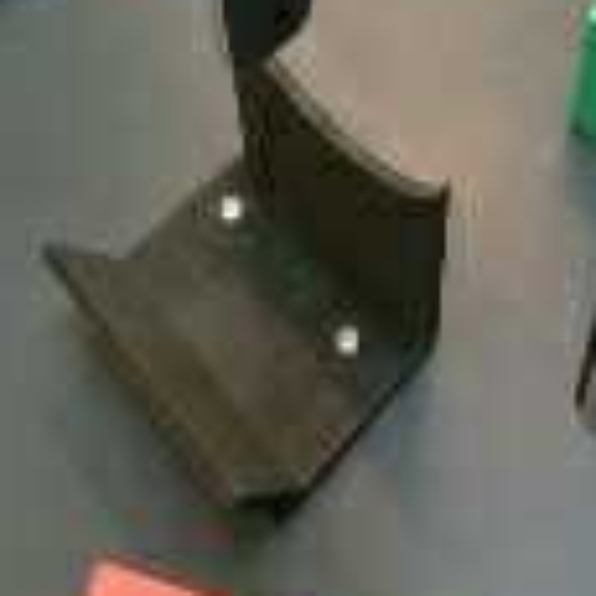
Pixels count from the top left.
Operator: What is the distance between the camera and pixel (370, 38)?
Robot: 43.3 centimeters.
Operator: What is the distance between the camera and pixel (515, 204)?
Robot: 37.3 centimeters.
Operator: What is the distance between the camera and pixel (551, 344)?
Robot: 33.7 centimeters.
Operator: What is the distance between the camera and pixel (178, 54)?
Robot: 43.8 centimeters.
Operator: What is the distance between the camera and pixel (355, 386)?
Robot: 32.7 centimeters.
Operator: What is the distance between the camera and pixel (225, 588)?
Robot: 30.1 centimeters.
